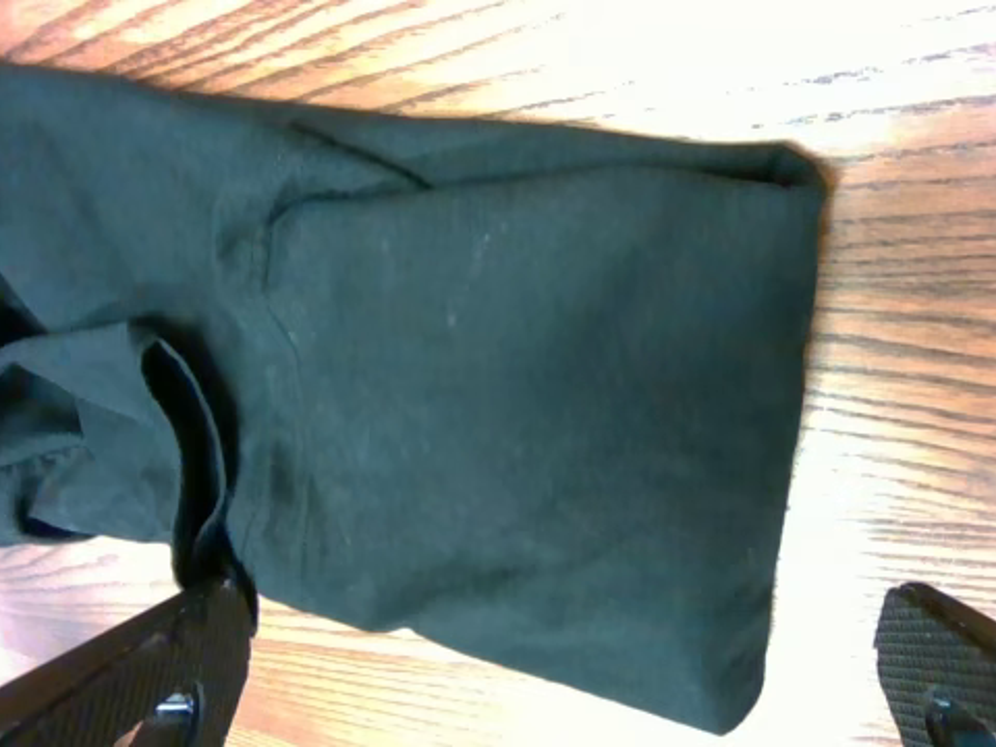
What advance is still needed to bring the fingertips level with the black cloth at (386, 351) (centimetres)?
13.1 cm in the pointing direction.
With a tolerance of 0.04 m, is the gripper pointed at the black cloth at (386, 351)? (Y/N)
N
